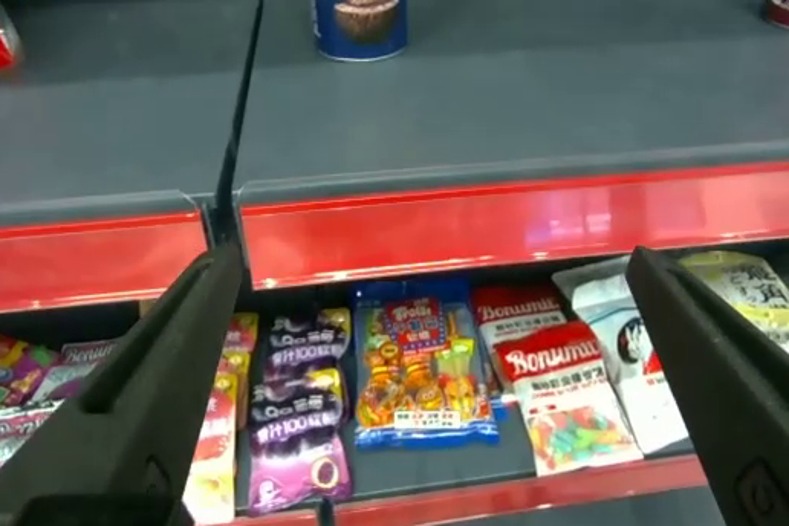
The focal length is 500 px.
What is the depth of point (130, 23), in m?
0.40
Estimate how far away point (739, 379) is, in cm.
8.6
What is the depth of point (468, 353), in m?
0.62
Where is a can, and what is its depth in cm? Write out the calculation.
Pixel: (358, 25)
Endpoints: (314, 30), (407, 30)
Apparent size = 407 − 314 = 93 px
True size ≈ 6.3 cm
Distance = focal length × true size / apparent size = 500 × 6.3 / 93 = 33.9 cm
